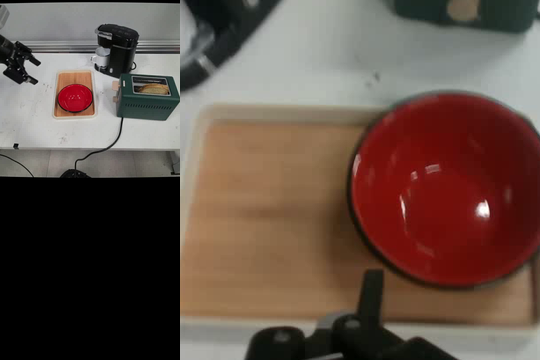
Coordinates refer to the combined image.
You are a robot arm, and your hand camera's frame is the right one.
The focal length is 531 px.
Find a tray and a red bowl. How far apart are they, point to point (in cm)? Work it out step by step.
Tray: pixel (261, 216), depth ≈ 44.1 cm
Red bowl: pixel (453, 187), depth ≈ 44.2 cm
Offset in the image plane ≈ 16.0 cm
Depth offset = 44.2 − 44.1 = 0.1 cm
Total distance = √(offset in the image plane² + depth offset²) = √(16.0² + 0.1²) = 16.0 cm
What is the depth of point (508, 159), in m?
0.427
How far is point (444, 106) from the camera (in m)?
0.417
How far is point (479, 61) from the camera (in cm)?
50.2
